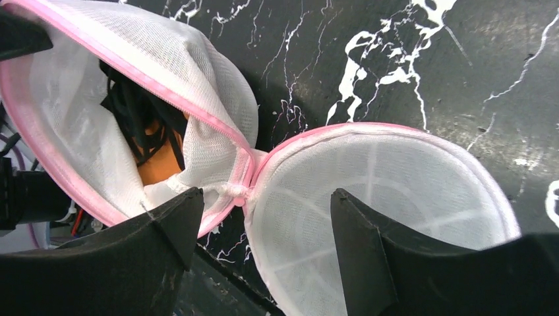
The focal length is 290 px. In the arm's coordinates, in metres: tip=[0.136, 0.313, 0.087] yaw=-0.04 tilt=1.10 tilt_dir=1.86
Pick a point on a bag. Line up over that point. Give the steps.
Bag: pixel (406, 171)
Spot straight below the gripper: (298, 195)
Offset right in the picture ≈ 0.063 m
Offset up in the picture ≈ 0.013 m
Picture right, in the arm's axes = (cos(yaw), sin(yaw)) = (cos(-0.04), sin(-0.04)) = (0.999, -0.040)
Picture up, in the arm's axes = (-sin(yaw), cos(yaw)) = (0.040, 0.999)
Move = offset right * picture right + offset up * picture up = 0.063 * (0.999, -0.040) + 0.013 * (0.040, 0.999) = (0.063, 0.010) m
Target = tip + move = (0.136, 0.313) + (0.063, 0.010) = (0.199, 0.323) m
Length of the move = sqrt(0.063^2 + 0.010^2) = 0.064 m
Lined up before the move (within 0.02 m)? 0.064 >= 0.02, so no
